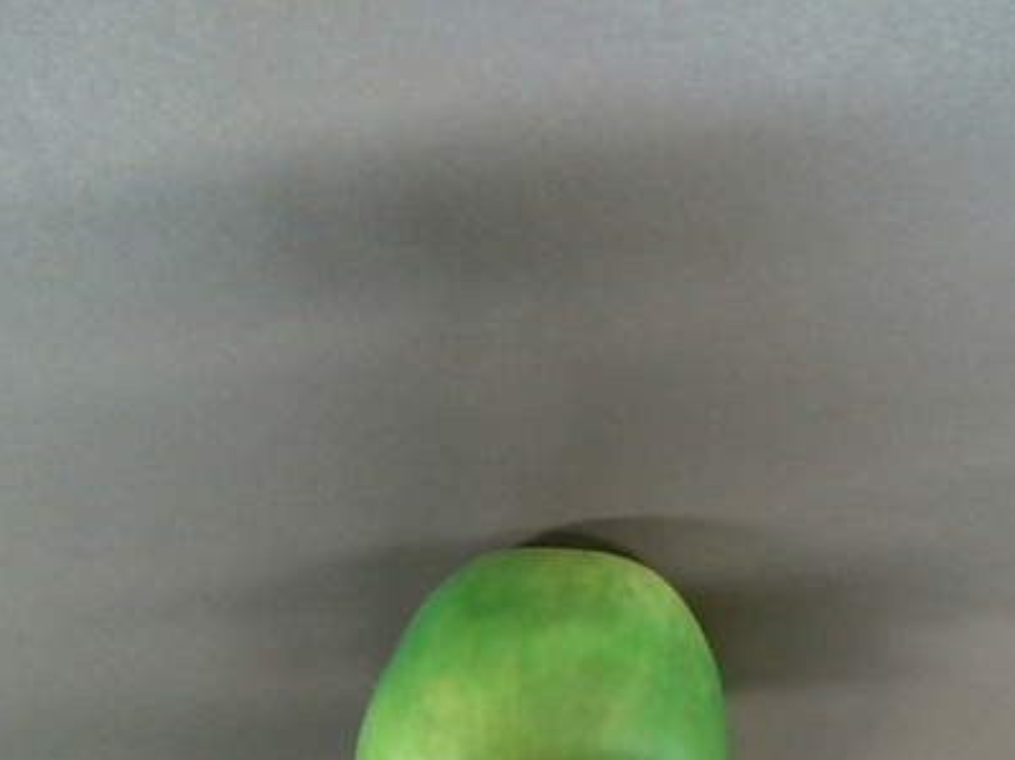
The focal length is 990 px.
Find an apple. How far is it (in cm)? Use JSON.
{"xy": [545, 738], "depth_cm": 17.8}
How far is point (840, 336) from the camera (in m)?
0.20
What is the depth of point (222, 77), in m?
0.20
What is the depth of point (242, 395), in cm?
22.3
